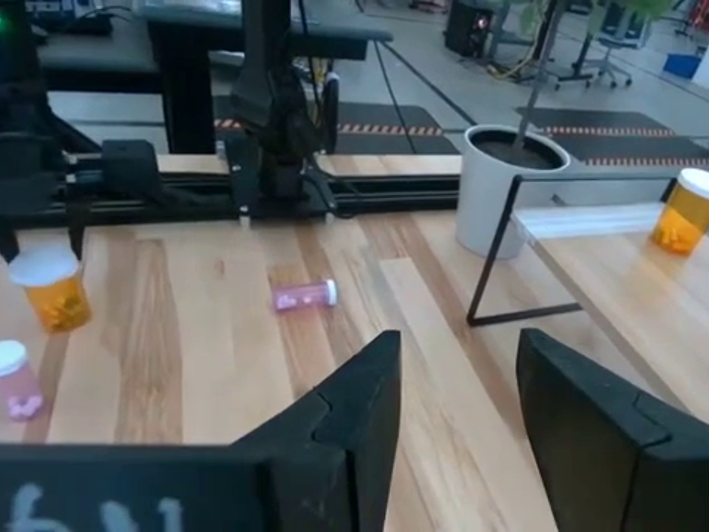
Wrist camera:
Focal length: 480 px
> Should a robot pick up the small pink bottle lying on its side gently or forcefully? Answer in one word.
Gently
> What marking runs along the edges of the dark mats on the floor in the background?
The mats have striped warning-style edging.
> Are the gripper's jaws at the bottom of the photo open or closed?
The gripper is open, with a clear gap between its jaws.
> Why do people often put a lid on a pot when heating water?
A lid traps heat and steam, so the water boils faster and uses less energy.
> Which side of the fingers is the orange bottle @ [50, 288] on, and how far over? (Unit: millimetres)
312 to the left
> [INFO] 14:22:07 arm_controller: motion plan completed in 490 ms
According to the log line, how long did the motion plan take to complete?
490 ms
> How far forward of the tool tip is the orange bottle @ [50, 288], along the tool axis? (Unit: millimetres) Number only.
263
